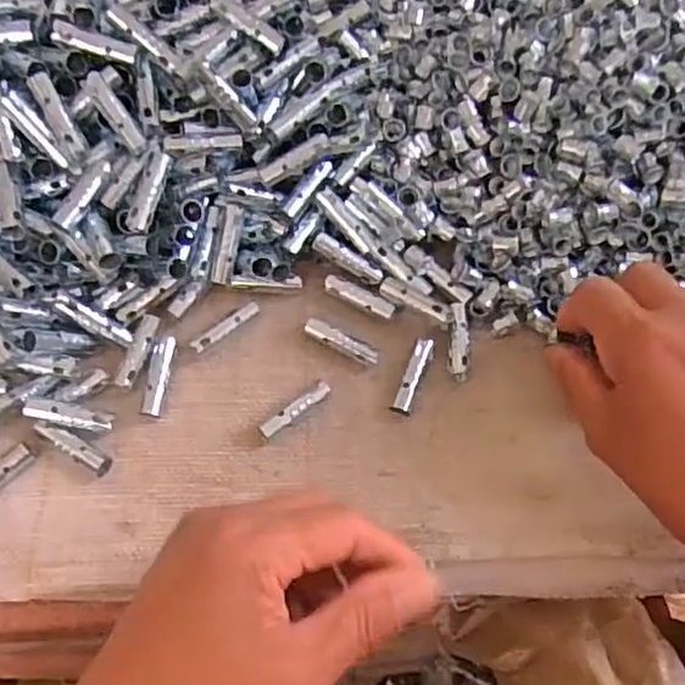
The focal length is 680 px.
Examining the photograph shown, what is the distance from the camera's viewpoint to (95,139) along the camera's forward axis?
331 mm

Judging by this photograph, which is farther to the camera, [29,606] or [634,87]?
[634,87]

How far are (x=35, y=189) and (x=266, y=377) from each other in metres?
0.144

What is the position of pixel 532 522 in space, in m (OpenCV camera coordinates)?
(0.083, 0.079, 0.299)

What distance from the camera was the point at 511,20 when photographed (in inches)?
13.84

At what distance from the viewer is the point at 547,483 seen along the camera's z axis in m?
0.307

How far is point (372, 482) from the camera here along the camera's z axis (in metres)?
0.313

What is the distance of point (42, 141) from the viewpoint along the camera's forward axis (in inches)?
12.58

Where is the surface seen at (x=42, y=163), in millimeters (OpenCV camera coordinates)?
(-143, -85, 326)

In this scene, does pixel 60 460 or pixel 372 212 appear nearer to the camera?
pixel 60 460

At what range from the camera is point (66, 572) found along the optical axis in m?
0.296

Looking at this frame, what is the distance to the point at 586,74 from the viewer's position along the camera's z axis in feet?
1.082

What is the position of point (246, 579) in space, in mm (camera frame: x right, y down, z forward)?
(-30, 74, 212)

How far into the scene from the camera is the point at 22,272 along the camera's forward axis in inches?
12.50

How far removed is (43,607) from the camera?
0.295 m

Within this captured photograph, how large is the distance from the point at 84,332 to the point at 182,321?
0.154 ft

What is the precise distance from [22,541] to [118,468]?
0.165 ft

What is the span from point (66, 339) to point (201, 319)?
6.4 centimetres

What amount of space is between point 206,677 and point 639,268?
0.232 m

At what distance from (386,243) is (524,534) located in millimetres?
156
